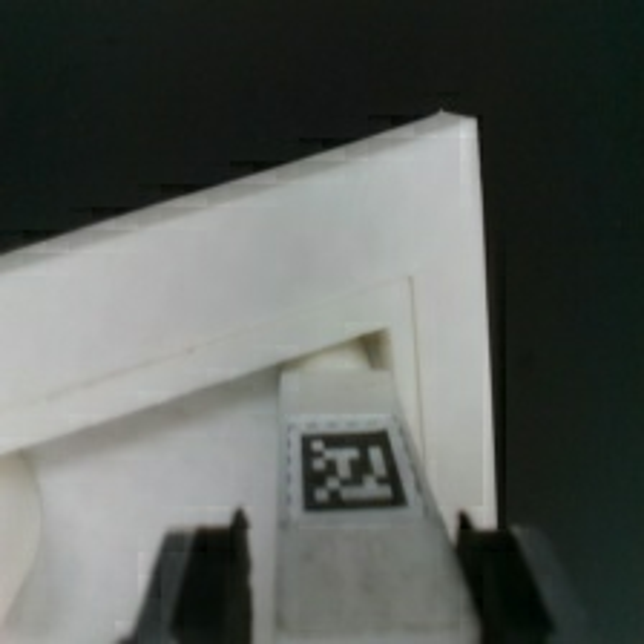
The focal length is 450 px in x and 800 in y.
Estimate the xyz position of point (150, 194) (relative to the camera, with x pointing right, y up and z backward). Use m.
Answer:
(-0.054, 0.021, -0.141)

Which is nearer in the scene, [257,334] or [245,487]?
[257,334]

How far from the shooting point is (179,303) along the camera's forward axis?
0.390 feet

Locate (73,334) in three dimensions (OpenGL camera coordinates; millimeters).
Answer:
(-65, -3, -117)

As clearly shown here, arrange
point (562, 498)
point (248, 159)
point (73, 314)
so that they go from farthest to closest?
point (562, 498), point (248, 159), point (73, 314)

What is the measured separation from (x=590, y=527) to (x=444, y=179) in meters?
0.108

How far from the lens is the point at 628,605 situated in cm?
18.0

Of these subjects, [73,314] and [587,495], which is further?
[587,495]

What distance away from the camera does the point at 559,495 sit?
0.169 metres

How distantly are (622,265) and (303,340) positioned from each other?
11.4cm

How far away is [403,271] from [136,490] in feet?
0.322

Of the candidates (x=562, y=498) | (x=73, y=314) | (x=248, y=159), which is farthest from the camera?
(x=562, y=498)

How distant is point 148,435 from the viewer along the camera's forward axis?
15.0 centimetres

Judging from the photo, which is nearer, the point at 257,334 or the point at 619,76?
the point at 257,334

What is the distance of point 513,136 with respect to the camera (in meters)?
0.147

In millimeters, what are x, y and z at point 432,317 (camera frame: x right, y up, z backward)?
(29, 0, -125)

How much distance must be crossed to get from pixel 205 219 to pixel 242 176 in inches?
1.12

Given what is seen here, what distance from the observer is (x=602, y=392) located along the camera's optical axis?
16.4cm

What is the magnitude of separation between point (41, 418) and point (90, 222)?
0.123 feet

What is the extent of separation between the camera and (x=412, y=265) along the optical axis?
12.2 cm

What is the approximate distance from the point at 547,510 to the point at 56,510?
173mm

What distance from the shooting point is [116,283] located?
0.116 metres

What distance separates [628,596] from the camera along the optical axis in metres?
0.179
